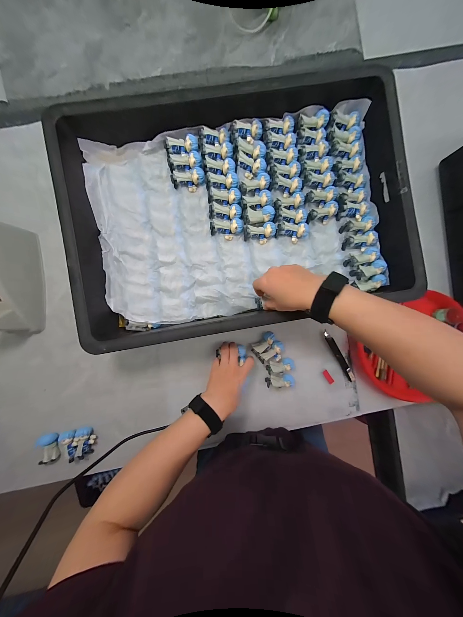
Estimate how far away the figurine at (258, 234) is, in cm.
38.0
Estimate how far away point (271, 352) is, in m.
0.426
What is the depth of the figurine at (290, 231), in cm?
38.0
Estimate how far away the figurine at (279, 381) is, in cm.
44.0
